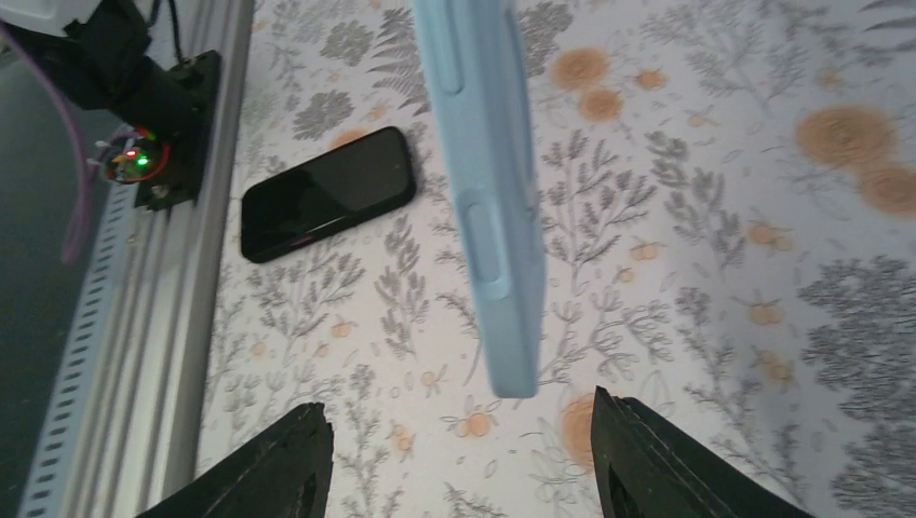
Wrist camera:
If I'm looking through this camera, how far away is the pale blue case at (469,35), in mm? Reply in plain English.
The camera is separated from the pale blue case at (469,35) by 79 millimetres.
Along the viewing direction, how far away is the black phone at (351,183), in mm? Reply in plain English.
The distance from the camera to the black phone at (351,183) is 360 millimetres.
The metal rail at (112,461) is how far from the camera, in mm? Reply in plain English.
The distance between the lens and the metal rail at (112,461) is 332 millimetres.
